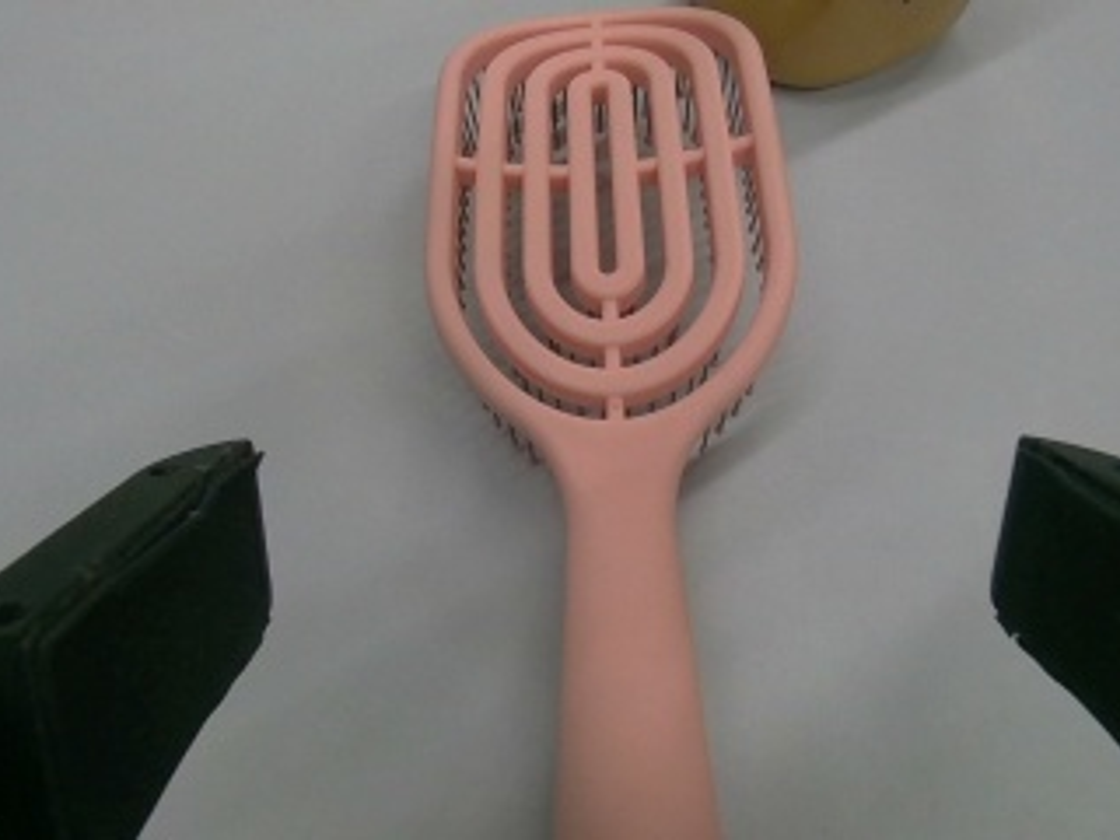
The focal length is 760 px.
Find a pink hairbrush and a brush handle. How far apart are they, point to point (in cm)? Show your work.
Pink hairbrush: at (614, 250), depth ≈ 16.0 cm
Brush handle: at (635, 785), depth ≈ 11.5 cm
Offset across the image ≈ 9.1 cm
Depth offset = 16.0 − 11.5 = 4.5 cm
Straight-line distance = √(offset across the image² + depth offset²) = √(9.1² + 4.5²) = 10.2 cm
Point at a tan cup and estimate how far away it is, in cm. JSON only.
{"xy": [831, 40], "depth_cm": 19.8}
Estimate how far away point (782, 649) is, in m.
0.15
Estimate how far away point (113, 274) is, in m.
0.19
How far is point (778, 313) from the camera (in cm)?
14.6
